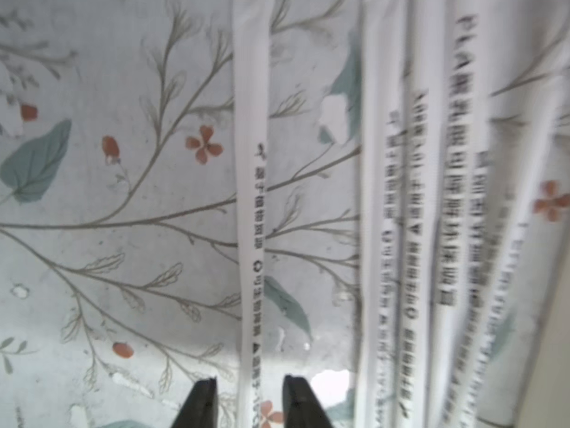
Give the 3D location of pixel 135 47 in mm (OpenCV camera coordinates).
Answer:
(-49, -51, 98)

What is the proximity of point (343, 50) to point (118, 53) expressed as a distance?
0.07 metres

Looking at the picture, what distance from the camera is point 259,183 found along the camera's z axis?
0.351 feet

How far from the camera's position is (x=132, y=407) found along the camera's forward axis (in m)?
0.11

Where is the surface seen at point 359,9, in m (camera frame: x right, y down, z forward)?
(0.023, -0.061, 0.102)

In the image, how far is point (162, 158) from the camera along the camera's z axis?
0.10m

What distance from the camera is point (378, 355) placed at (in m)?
0.12

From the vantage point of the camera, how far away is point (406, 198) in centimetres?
11.1

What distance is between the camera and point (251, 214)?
108 millimetres

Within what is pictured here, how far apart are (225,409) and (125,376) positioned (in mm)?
40

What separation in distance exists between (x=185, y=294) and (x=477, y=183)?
110 mm

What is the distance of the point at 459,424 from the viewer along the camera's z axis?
0.413ft

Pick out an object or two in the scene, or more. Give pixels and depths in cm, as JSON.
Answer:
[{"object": "single straw", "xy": [251, 135], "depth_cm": 10.5}]

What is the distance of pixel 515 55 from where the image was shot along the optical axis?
112mm

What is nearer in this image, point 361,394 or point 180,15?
point 180,15

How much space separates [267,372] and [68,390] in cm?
7.6
